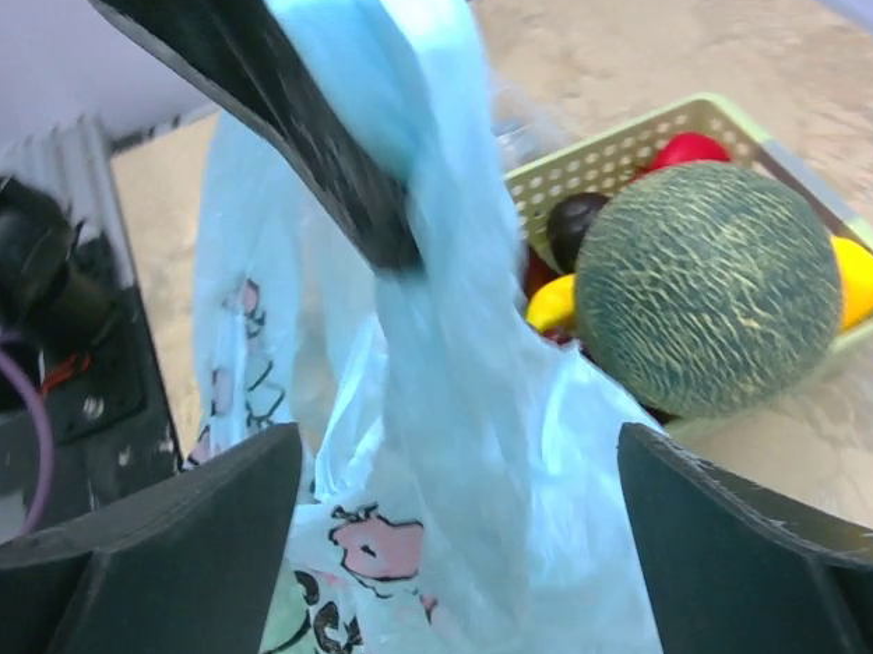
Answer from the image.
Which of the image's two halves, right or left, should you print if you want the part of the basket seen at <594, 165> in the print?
Right.
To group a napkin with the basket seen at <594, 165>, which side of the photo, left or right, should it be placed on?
Right.
